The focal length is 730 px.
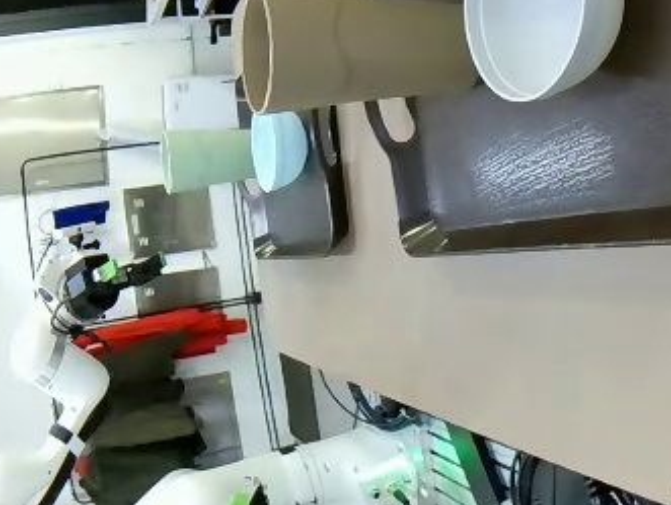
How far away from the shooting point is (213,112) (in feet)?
14.02

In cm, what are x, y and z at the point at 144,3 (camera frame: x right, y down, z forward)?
(-118.9, -150.1, 422.8)

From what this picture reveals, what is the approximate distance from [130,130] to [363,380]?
360.1cm

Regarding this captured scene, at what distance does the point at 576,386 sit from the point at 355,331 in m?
0.41

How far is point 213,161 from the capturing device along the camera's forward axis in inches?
38.86

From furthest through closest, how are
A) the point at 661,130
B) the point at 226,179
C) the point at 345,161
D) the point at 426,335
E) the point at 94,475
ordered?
1. the point at 94,475
2. the point at 226,179
3. the point at 345,161
4. the point at 426,335
5. the point at 661,130

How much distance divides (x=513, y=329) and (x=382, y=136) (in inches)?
8.37

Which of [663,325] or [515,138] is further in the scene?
[515,138]

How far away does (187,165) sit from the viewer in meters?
0.98

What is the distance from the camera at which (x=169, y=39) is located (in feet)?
13.95

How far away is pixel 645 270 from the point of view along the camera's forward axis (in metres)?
0.39

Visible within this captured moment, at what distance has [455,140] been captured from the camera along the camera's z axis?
572mm

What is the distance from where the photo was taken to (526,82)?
408mm

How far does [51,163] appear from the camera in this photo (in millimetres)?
3973

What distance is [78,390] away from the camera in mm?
1149

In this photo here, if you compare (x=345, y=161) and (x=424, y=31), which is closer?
(x=424, y=31)

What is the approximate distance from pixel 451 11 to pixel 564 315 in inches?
9.12

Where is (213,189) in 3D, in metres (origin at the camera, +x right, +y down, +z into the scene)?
(-0.720, -0.370, 4.304)

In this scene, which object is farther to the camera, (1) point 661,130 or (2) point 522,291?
(2) point 522,291

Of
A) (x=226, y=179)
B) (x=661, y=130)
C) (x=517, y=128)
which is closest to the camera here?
(x=661, y=130)

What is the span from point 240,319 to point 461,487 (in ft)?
11.36

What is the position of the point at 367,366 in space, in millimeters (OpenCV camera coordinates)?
(36, 129, 835)

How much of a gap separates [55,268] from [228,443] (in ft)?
11.41
